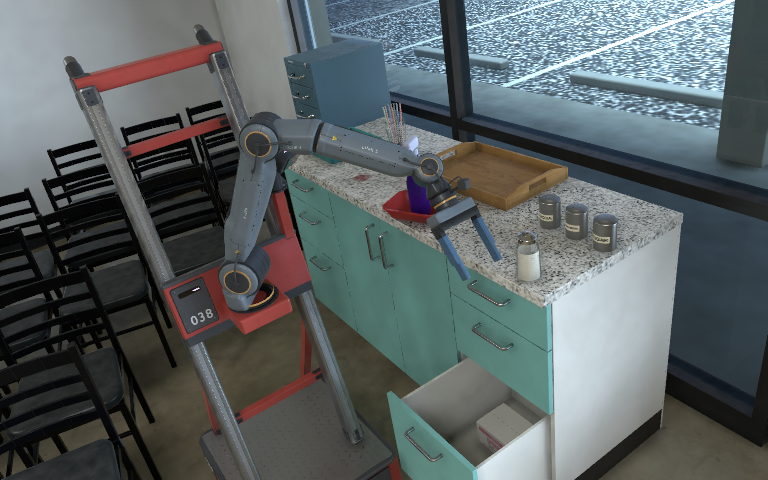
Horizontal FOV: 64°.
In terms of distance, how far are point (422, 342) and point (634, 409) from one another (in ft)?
2.526

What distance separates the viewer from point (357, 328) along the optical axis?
112.59 inches

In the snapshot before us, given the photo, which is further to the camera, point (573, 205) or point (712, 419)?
point (712, 419)

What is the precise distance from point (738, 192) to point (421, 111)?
1559 millimetres

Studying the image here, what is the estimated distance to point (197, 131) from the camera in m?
1.870

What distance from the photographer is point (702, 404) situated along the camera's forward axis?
2.289m

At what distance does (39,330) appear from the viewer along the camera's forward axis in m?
2.371

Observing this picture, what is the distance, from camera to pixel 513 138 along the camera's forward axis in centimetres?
257.8

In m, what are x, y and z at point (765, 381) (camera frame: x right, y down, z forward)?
(1.253, 0.465, 2.026)

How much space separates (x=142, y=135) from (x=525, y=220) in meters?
3.619

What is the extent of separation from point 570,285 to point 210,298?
3.385ft

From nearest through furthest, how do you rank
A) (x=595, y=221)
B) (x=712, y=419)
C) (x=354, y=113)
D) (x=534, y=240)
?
(x=534, y=240) < (x=595, y=221) < (x=712, y=419) < (x=354, y=113)

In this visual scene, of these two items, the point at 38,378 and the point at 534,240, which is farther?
the point at 38,378

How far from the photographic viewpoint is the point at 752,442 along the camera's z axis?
7.107 ft

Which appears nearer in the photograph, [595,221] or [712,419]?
[595,221]

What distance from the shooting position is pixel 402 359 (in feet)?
8.398

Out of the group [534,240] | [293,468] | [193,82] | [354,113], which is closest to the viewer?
[534,240]

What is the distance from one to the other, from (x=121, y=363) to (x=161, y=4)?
9.918 ft

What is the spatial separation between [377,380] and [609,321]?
1.210 m

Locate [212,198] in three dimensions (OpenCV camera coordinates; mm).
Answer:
(-899, -218, 3233)

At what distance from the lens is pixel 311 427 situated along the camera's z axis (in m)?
2.285

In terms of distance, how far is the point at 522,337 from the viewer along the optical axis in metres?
1.768

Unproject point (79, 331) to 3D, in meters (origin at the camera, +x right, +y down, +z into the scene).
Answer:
(-1.197, 0.360, 2.425)
